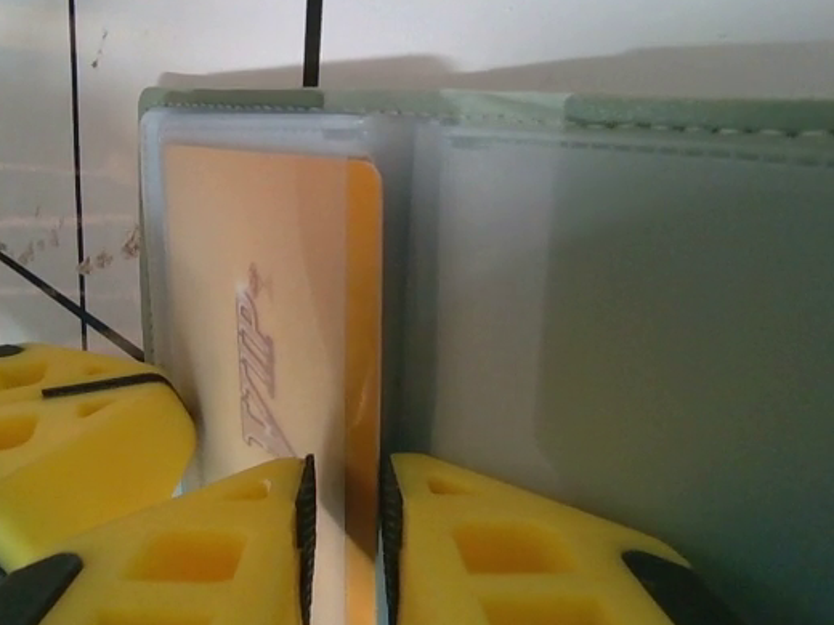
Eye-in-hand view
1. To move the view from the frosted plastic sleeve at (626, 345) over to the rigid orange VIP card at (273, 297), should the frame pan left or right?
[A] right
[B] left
B
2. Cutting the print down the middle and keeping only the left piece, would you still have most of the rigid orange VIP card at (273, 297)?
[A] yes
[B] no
A
